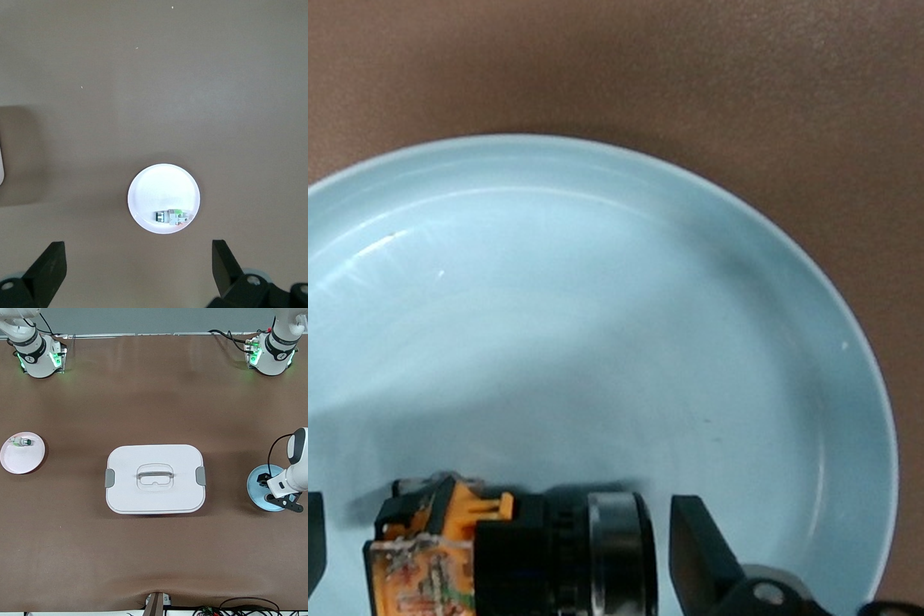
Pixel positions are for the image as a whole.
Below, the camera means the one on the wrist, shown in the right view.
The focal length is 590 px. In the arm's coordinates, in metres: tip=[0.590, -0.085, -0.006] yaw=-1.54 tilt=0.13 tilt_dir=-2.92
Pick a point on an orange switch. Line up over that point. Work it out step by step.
Orange switch: pixel (505, 580)
Spot straight below the gripper: (496, 526)
Offset right in the picture ≈ 0.003 m
Offset up in the picture ≈ 0.006 m (measured in the arm's xy plane; from this camera angle, the point appears below the landing spot)
Picture right, in the arm's axes = (cos(yaw), sin(yaw)) = (cos(-1.54), sin(-1.54)) = (0.031, -1.000)
Picture up, in the arm's axes = (-sin(yaw), cos(yaw)) = (1.000, 0.031)
Move = offset right × picture right + offset up × picture up = 0.003 × (0.031, -1.000) + 0.006 × (1.000, 0.031) = (0.006, -0.003) m
Goal = tip + move = (0.590, -0.085) + (0.006, -0.003) = (0.596, -0.088) m
Distance to move = √(0.006² + (-0.003)²) = 0.007 m
Already lined up (within 0.02 m)? 0.007 < 0.02, so yes
